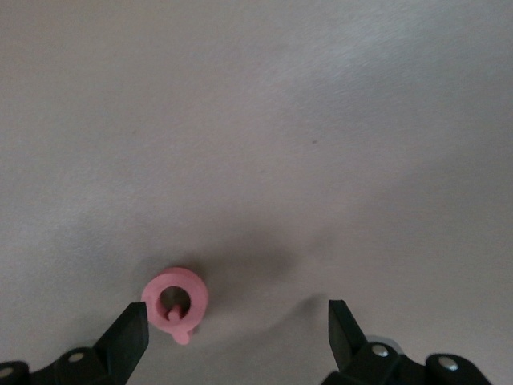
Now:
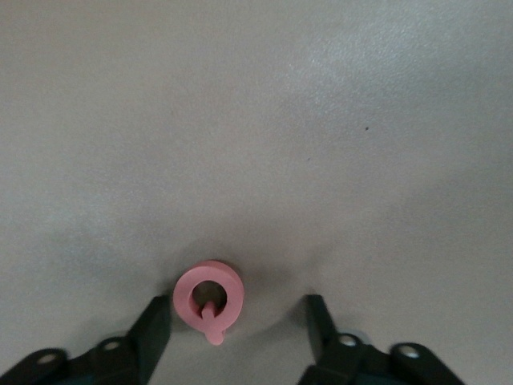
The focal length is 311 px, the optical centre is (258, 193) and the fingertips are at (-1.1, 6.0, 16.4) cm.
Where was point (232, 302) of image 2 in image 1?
[196, 305]
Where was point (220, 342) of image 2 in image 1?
[187, 342]
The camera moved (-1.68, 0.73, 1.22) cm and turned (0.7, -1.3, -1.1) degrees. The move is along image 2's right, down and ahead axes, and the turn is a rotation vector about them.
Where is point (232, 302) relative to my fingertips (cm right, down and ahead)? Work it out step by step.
Same point in image 1: (196, 305)
Lens distortion: small
With the camera's turn undone = (196, 305) rotated by (-0.7, 1.3, 1.1) degrees = (201, 308)
Disparity in x = 201 − 232 = -31 px
Pixels from centre = 201 − 258 = -57 px
Depth = (focal length × move right − pixels from centre × move ahead) ÷ disparity = (311 × (-1.68) − (-57) × 1.22) ÷ (-31) = (-522.48 − (-69.54)) ÷ (-31) = -452.94 ÷ (-31) = 14.6 cm
Right of the camera = (x − centre x) × depth ÷ focal length = (232 − 258) × 14.6 ÷ 311 = -1.2 cm
Down from the camera = (y − centre y) × depth ÷ focal length = (302 − 193) × 14.6 ÷ 311 = 5.1 cm
From the fingertips = (right, down, depth) − fingertips = (-1.2, 5.1, 14.6) − (-1.1, 6.0, 16.4) = (-0.1, -0.9, -1.8) cm
Is that point where the fingertips would close? maybe
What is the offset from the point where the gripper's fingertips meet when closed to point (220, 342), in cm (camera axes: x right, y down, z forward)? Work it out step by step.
Same point in image 1: (187, 342)
Lens distortion: small
With the camera's turn undone = (187, 342) rotated by (-0.7, 1.3, 1.1) degrees = (191, 345)
Disparity in x = 191 − 220 = -29 px
Pixels from centre = 191 − 258 = -67 px
Depth = (focal length × move right − pixels from centre × move ahead) ÷ disparity = (311 × (-1.68) − (-67) × 1.22) ÷ (-29) = (-522.48 − (-81.74)) ÷ (-29) = -440.74 ÷ (-29) = 15.2 cm
Right of the camera = (x − centre x) × depth ÷ focal length = (220 − 258) × 15.2 ÷ 311 = -1.9 cm
Down from the camera = (y − centre y) × depth ÷ focal length = (342 − 193) × 15.2 ÷ 311 = 7.3 cm
From the fingertips = (right, down, depth) − fingertips = (-1.9, 7.3, 15.2) − (-1.1, 6.0, 16.4) = (-0.8, 1.3, -1.2) cm
Is that point where the fingertips would close? maybe
